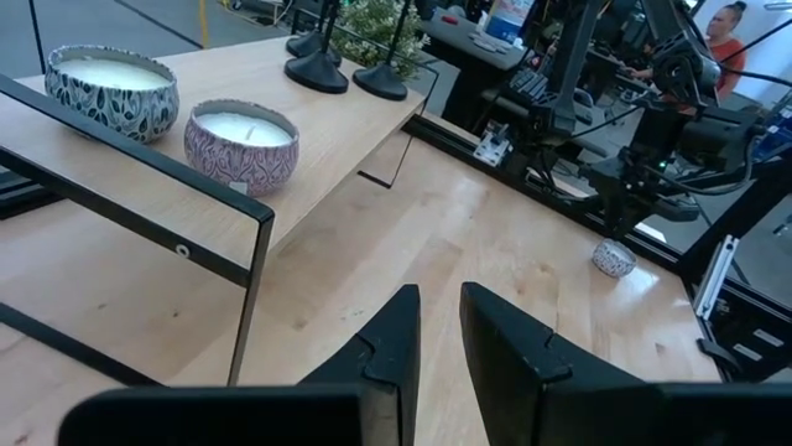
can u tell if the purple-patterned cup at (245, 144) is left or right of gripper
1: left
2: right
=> 1
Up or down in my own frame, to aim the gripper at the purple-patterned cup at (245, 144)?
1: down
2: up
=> 2
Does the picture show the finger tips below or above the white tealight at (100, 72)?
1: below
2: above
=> 1
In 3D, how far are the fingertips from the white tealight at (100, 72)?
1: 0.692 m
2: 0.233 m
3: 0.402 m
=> 2
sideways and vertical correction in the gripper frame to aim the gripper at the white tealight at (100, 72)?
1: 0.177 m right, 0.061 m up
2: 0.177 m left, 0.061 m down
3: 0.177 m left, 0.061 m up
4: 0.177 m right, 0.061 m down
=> 3
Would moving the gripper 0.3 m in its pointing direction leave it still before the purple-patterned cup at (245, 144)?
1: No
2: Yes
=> 1
